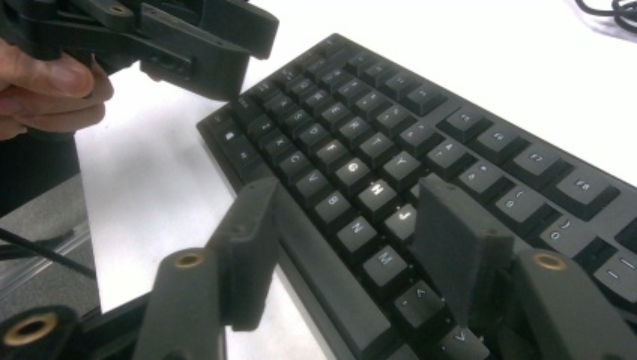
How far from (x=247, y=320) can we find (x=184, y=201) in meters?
0.155

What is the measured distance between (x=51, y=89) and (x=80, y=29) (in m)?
0.058

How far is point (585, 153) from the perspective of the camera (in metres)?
0.158

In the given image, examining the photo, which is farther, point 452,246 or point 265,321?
point 265,321

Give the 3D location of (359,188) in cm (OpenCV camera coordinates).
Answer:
(2.0, 0.4, 15.8)

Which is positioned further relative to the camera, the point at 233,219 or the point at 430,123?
the point at 430,123

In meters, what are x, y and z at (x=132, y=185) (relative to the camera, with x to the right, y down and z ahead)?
(-0.134, 0.004, 0.235)

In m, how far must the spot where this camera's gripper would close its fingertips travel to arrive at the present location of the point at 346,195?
0.048

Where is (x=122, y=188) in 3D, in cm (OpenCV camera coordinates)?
(-14.2, 0.6, 23.5)

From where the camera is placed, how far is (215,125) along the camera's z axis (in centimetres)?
22.2

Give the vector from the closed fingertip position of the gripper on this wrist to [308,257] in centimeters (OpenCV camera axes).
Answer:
(-1.3, 2.7, 3.1)

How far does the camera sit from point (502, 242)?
69mm

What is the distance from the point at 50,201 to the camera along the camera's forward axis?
1.300m

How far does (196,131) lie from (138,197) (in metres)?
0.064

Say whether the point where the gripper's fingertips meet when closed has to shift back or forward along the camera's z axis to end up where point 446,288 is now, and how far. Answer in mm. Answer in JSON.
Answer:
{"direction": "back", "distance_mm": 29}

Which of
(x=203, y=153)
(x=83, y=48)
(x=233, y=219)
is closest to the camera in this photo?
(x=233, y=219)

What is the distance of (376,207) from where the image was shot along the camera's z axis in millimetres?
146

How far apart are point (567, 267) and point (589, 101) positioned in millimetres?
161

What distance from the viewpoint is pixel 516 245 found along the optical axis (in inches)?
4.70

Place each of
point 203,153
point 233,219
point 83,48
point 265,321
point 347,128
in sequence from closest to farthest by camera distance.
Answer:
point 233,219, point 83,48, point 265,321, point 347,128, point 203,153

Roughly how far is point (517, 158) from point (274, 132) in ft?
0.421

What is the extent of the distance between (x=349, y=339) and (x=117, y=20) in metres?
0.142

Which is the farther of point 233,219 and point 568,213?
point 568,213

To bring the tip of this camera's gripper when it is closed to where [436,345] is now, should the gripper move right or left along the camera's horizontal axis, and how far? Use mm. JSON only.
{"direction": "right", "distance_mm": 31}

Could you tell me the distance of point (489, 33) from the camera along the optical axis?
0.763 ft

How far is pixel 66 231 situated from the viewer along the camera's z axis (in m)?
1.165

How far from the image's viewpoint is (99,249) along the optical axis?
205 mm
